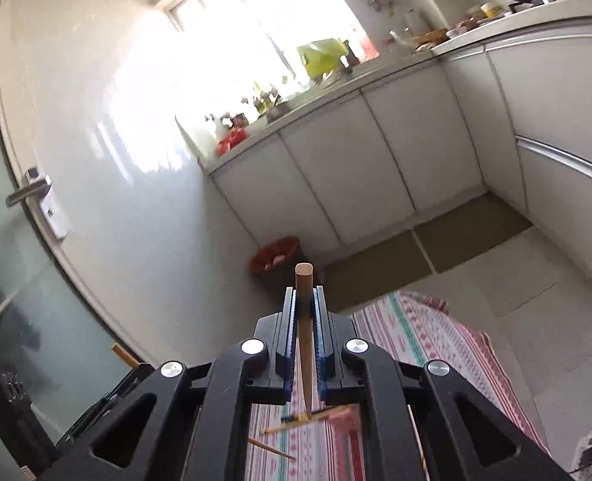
How far does the camera sit from the spot at pixel (x=384, y=157) (m)?

1.078 m.

How far does the camera sit from the spot at pixel (x=477, y=301) (m)?

0.707 m.

How far does the camera sit from the spot at pixel (x=107, y=355) (m)?

0.401 m.

How far does the camera sit from the spot at pixel (x=201, y=281) (m)?

0.902 m.

How far does the camera sit from the spot at pixel (x=117, y=94) (m)?

0.763 m.

How far does the camera sit from the spot at pixel (x=209, y=60) (m)?

1.452 m.

What distance is there between the spot at pixel (x=384, y=157) and the spot at pixel (x=477, y=301) (m)?

0.721 m.

